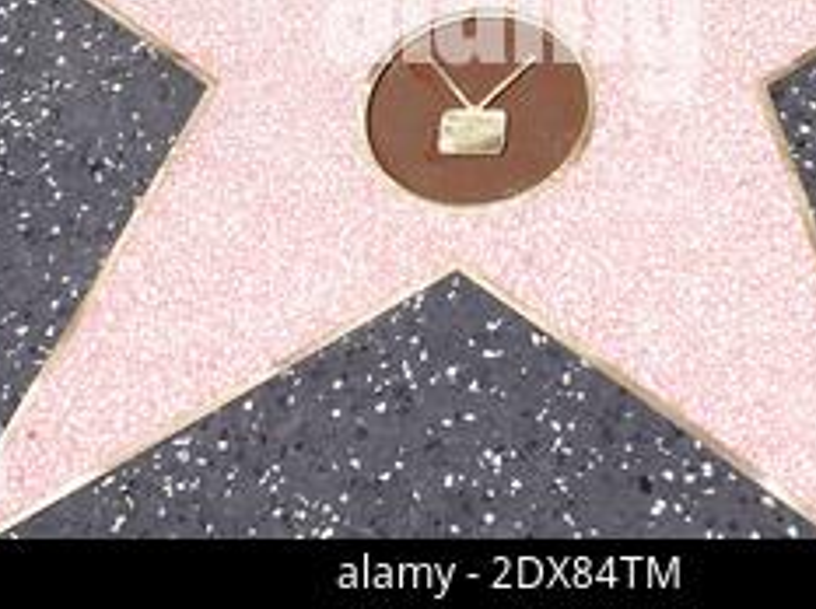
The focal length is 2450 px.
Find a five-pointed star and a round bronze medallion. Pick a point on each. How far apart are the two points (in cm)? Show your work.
Five-pointed star: at (646, 173), depth ≈ 134.0 cm
Round bronze medallion: at (478, 110), depth ≈ 136.9 cm
Offset across the image ≈ 9.8 cm
Depth offset = 136.9 − 134.0 = 2.9 cm
Straight-line distance = √(offset across the image² + depth offset²) = √(9.8² + 2.9²) = 10.2 cm
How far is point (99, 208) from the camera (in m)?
1.38
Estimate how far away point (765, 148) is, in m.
1.33
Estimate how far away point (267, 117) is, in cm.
137.6
